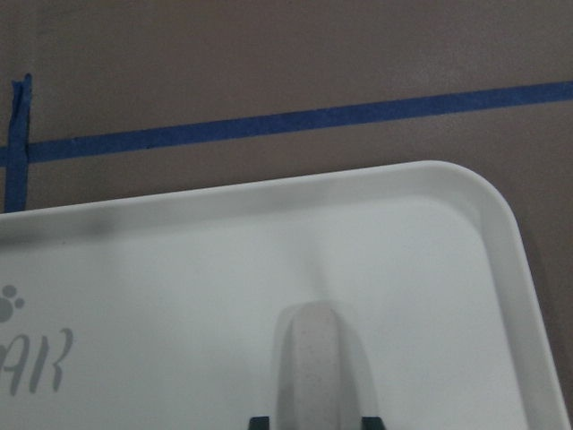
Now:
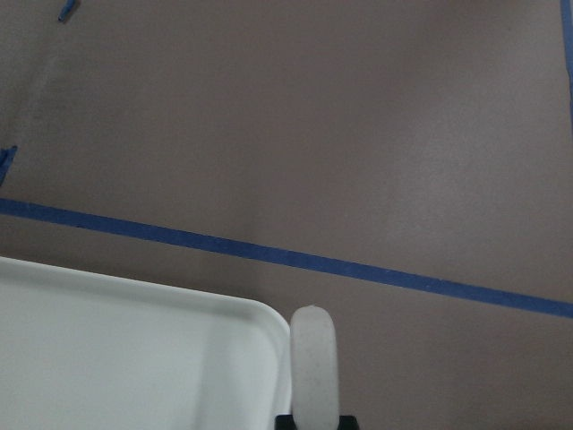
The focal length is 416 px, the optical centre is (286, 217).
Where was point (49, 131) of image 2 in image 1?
[64, 43]
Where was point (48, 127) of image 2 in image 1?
[61, 39]
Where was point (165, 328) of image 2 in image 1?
[308, 236]
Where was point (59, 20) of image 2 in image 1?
out of view
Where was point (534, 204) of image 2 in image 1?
out of view
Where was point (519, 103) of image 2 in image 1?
out of view
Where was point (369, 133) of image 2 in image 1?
out of view
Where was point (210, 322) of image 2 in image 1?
[364, 212]
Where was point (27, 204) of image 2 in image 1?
[71, 140]
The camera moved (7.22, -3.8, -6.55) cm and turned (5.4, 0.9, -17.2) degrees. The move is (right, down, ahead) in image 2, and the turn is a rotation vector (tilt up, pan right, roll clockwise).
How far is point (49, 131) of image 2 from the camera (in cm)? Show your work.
Same point in image 1: (64, 43)
Lens distortion: small
Corrected for the turn = (64, 43) rotated by (-5.4, -0.9, 17.2) degrees = (119, 30)
Shift in y = 30 − 131 = -101 px
Pixels from centre = 30 − 217 = -187 px
Depth = (focal length × move down − pixels from centre × move ahead) / shift = (416 × (-3.8) − (-187) × (-6.55)) / (-101) = (-1580.8 − 1224.85) / (-101) = -2805.65 / (-101) = 27.8 cm
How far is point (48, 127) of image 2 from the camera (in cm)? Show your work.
Same point in image 1: (61, 39)
Lens distortion: small
Corrected for the turn = (61, 39) rotated by (-5.4, -0.9, 17.2) degrees = (117, 26)
Shift in y = 26 − 127 = -101 px
Pixels from centre = 26 − 217 = -191 px
Depth = (focal length × move down − pixels from centre × move ahead) / shift = (416 × (-3.8) − (-191) × (-6.55)) / (-101) = (-1580.8 − 1251.05) / (-101) = -2831.85 / (-101) = 28.0 cm
